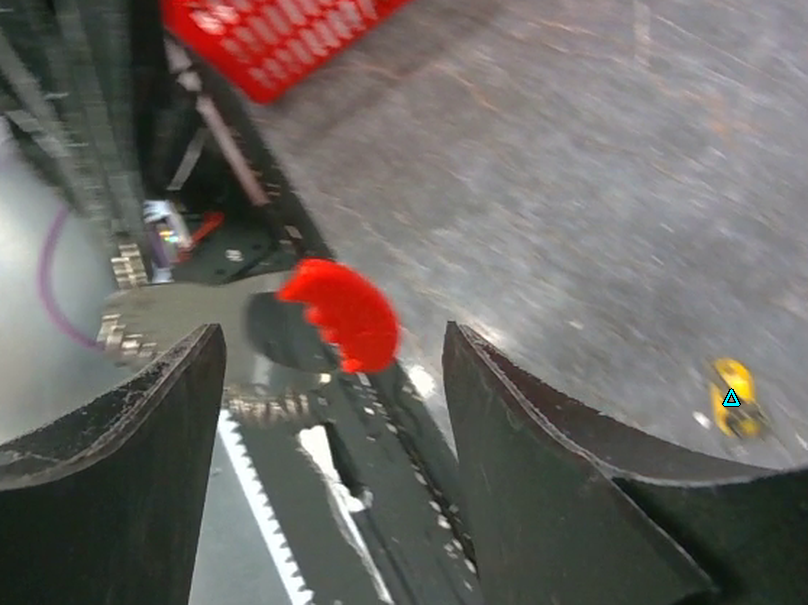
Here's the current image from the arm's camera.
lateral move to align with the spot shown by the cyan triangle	right by 0.255 metres
